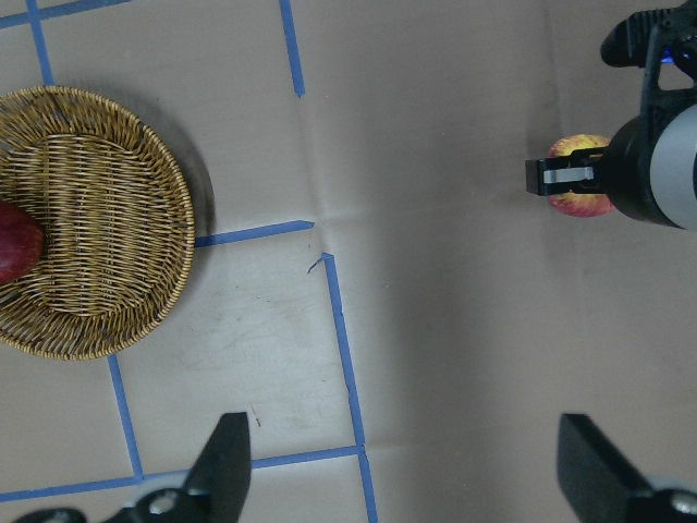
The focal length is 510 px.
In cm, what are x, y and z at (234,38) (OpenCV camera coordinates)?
(-11.3, -20.5, 46.7)

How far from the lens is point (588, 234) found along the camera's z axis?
48.6 centimetres

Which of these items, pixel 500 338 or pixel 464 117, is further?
pixel 500 338

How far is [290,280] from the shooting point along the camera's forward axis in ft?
1.647

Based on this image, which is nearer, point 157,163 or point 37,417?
point 157,163

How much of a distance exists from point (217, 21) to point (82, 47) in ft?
0.427

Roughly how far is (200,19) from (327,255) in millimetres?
246

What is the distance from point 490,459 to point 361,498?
0.141 m

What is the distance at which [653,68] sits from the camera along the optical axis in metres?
0.280

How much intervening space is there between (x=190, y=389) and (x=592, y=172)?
42.3 cm

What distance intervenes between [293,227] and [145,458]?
293mm

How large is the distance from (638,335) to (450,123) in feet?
0.913

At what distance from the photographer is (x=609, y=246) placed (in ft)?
1.599

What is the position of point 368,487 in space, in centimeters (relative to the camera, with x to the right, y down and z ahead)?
(1.1, 23.7, 53.2)

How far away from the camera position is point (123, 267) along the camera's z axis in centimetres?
49.8

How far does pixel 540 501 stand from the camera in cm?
52.7

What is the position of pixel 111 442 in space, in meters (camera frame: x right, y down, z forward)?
(-0.260, 0.191, 0.534)

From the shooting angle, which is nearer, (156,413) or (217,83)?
(217,83)

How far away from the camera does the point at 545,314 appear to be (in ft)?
1.638

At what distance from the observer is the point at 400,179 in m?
0.483

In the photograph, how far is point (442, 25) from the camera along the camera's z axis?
0.459 m
